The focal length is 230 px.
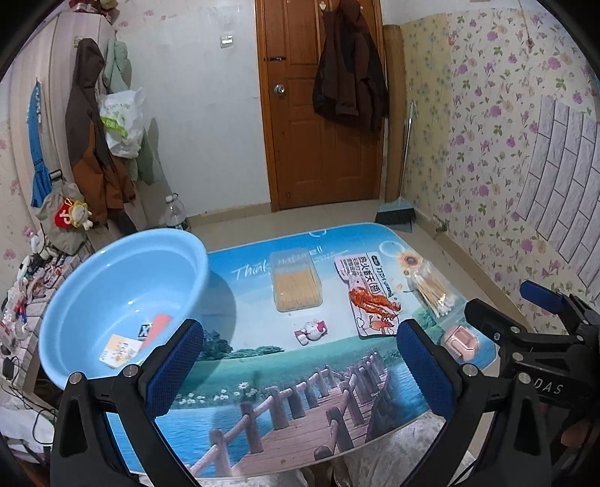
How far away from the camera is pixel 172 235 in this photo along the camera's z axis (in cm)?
27.8

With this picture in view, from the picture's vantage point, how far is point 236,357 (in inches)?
9.14

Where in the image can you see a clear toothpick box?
(296, 281)

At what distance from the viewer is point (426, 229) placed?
1.393 metres

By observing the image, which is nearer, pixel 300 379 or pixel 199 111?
pixel 300 379

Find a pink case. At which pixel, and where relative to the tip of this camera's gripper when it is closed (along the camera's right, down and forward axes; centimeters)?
(459, 341), offset (17.7, 6.2, 6.5)

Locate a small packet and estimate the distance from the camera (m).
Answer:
(122,348), 0.203 m

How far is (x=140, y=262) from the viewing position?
28.8 cm

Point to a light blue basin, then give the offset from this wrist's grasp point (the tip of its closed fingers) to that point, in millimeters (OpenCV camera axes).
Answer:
[124,296], offset (-271, 31, 148)

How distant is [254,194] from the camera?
1.625 meters

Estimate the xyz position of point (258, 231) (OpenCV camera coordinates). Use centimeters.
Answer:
(-27.4, -15.1, 152.3)

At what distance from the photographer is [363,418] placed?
0.550ft

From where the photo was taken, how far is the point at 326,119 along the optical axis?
4.542 feet

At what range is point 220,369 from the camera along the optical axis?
219 millimetres

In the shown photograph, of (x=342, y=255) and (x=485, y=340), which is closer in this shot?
(x=485, y=340)

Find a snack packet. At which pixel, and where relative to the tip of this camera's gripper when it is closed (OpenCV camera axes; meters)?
[371, 296], offset (0.095, 0.021, 0.158)

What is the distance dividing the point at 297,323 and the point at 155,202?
1.644 metres

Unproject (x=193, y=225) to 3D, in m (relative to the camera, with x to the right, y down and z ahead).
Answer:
(-0.796, -0.213, 1.606)

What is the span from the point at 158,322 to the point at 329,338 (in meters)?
0.205

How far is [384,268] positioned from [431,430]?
249mm

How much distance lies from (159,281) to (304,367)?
24.1 centimetres

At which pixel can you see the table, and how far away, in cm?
(300,412), 17.9 cm

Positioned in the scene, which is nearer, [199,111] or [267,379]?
[267,379]
